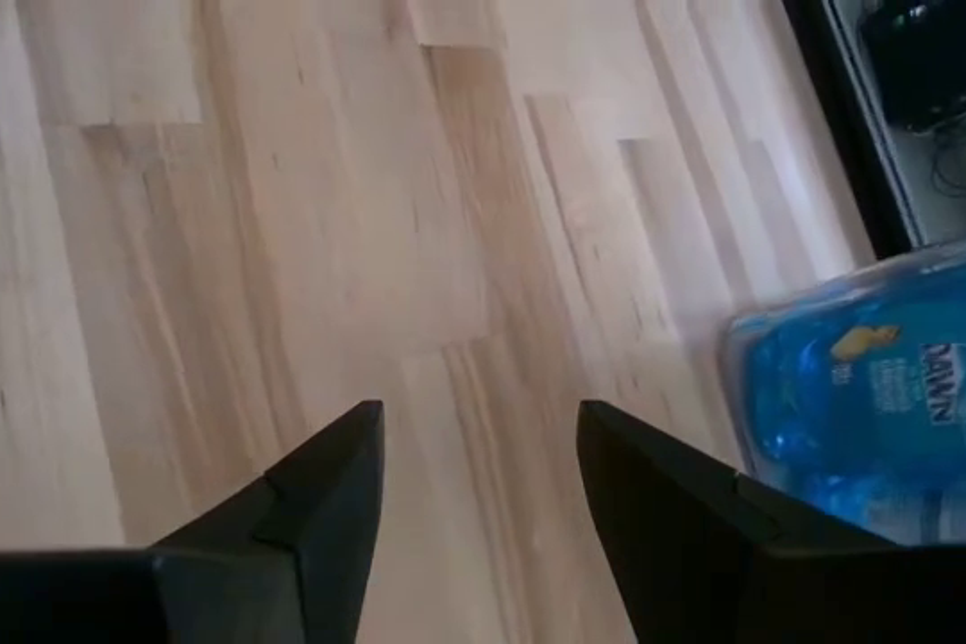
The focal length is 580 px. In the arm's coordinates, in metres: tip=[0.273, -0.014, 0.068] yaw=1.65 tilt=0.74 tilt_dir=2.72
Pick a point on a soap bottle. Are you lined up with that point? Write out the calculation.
Soap bottle: at (863, 403)
Spot straight below the gripper: (366, 445)
Gap right in the picture: about 0.185 m
Gap up in the picture: about 0.019 m
Picture right, in the arm's axes = (cos(yaw), sin(yaw)) = (cos(1.65), sin(1.65)) = (-0.079, 0.997)
Picture up, in the arm's axes = (-sin(yaw), cos(yaw)) = (-0.997, -0.079)
Move = gap right * picture right + gap up * picture up = 0.185 * (-0.079, 0.997) + 0.019 * (-0.997, -0.079) = (-0.034, 0.183) m
Goal = tip + move = (0.273, -0.014) + (-0.034, 0.183) = (0.239, 0.169) m
Distance to move = sqrt((-0.034)^2 + 0.183^2) = 0.186 m
Lined up (within 0.02 m)? 0.186 >= 0.02, so no
